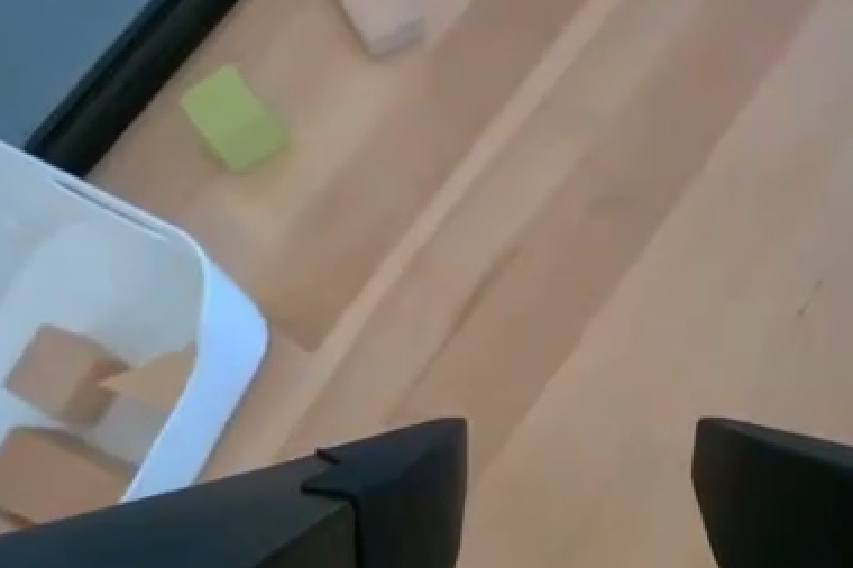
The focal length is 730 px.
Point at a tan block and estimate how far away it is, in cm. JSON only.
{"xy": [63, 369], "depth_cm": 29.5}
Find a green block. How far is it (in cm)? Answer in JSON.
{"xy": [243, 131], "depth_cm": 32.7}
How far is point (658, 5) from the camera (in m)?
0.359
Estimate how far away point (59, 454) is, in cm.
28.8
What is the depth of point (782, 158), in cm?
34.0
